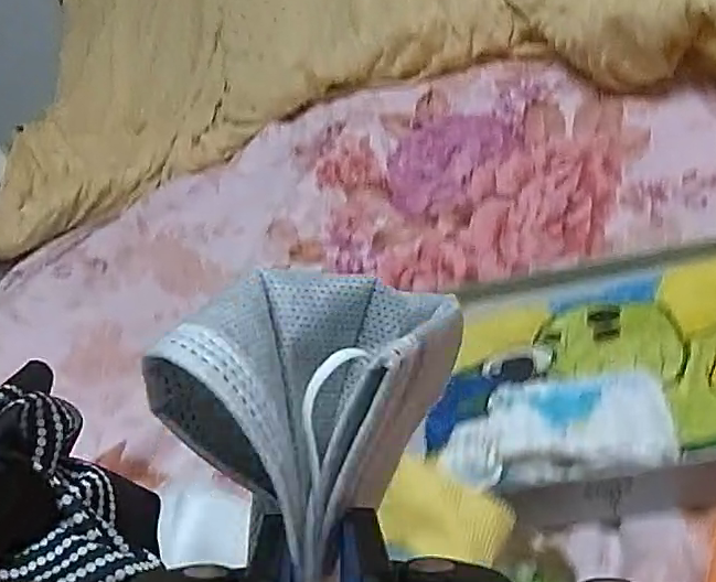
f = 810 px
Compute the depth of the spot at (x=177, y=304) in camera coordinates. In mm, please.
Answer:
About 707 millimeters
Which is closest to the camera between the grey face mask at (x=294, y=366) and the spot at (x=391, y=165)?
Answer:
The grey face mask at (x=294, y=366)
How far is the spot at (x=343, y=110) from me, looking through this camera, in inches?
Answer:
About 34.0 inches
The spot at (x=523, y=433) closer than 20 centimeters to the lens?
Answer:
No
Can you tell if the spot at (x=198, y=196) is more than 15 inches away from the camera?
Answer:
Yes
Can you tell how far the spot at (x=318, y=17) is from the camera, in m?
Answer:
About 0.920 meters
